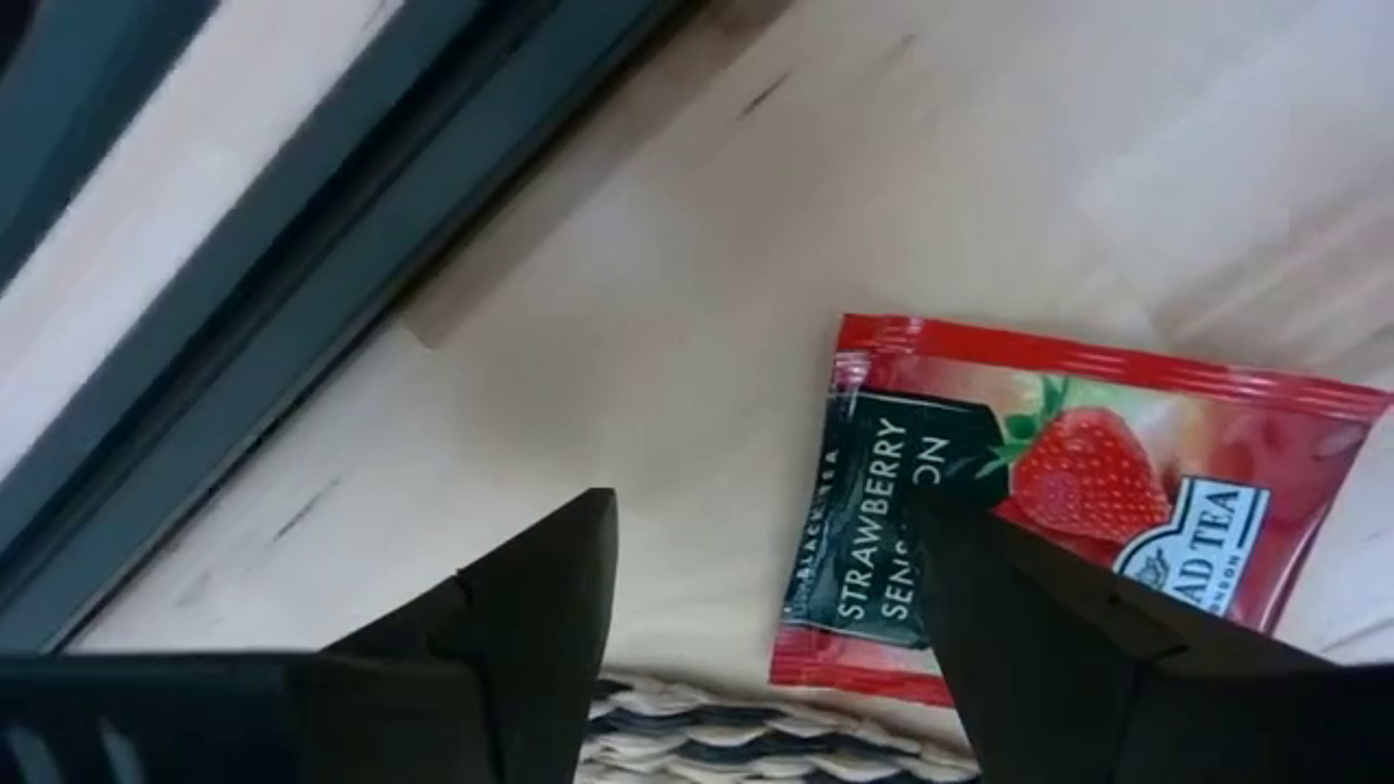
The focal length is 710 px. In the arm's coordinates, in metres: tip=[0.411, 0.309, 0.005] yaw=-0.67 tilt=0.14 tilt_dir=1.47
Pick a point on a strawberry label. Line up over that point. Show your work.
Strawberry label: pixel (1188, 558)
Going straight down, the gripper lands at: (765, 513)
Gap right in the picture: about 0.063 m
Gap up in the picture: about -0.004 m
Picture right, in the arm's axes = (cos(yaw), sin(yaw)) = (cos(-0.67), sin(-0.67)) = (0.784, -0.621)
Picture up, in the arm's axes = (-sin(yaw), cos(yaw)) = (0.621, 0.784)
Move = gap right * picture right + gap up * picture up = 0.063 * (0.784, -0.621) + (-0.004) * (0.621, 0.784) = (0.047, -0.042) m
Goal = tip + move = (0.411, 0.309) + (0.047, -0.042) = (0.458, 0.267) m
Distance to move = sqrt(0.047^2 + (-0.042)^2) = 0.063 m
Lined up before the move (within 0.02 m)? 0.063 >= 0.02, so no
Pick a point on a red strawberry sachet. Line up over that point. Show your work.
Red strawberry sachet: pixel (1168, 460)
Going straight down, the gripper lands at: (765, 513)
Gap right in the picture: about 0.058 m
Gap up in the picture: about 0.012 m
Picture right, in the arm's axes = (cos(yaw), sin(yaw)) = (cos(-0.67), sin(-0.67)) = (0.784, -0.621)
Picture up, in the arm's axes = (-sin(yaw), cos(yaw)) = (0.621, 0.784)
Move = gap right * picture right + gap up * picture up = 0.058 * (0.784, -0.621) + 0.012 * (0.621, 0.784) = (0.053, -0.027) m
Goal = tip + move = (0.411, 0.309) + (0.053, -0.027) = (0.464, 0.282) m
Distance to move = sqrt(0.053^2 + (-0.027)^2) = 0.059 m
Lined up before the move (within 0.02 m)? 0.059 >= 0.02, so no
